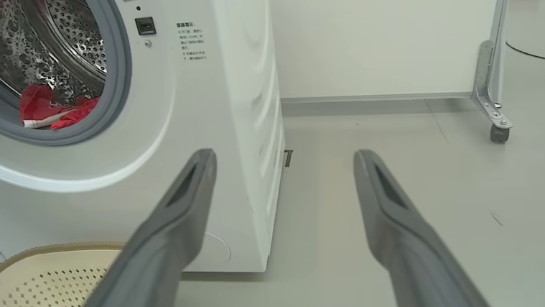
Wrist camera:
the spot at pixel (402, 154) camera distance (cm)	96
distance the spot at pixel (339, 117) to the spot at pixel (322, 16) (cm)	34
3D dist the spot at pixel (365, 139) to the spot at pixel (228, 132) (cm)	65
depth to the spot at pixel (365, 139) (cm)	104
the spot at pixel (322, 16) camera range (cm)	97
